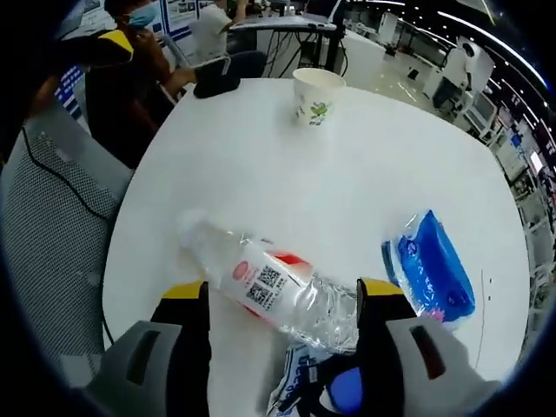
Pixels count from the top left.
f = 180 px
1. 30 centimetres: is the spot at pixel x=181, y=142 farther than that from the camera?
No.
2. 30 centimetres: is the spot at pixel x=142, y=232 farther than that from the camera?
No.
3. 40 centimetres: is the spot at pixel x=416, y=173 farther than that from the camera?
No.
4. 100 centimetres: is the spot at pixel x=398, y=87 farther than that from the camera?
Yes.
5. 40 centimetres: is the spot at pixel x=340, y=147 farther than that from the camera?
No.
